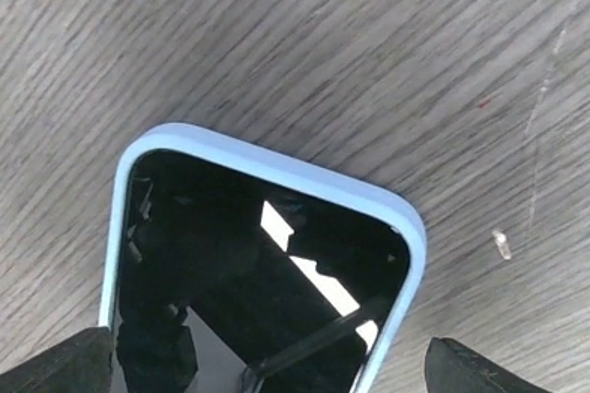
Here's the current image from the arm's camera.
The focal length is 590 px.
How far would the fingers have to move in a straight line to touch the phone at (264, 272)?
Answer: 0.02 metres
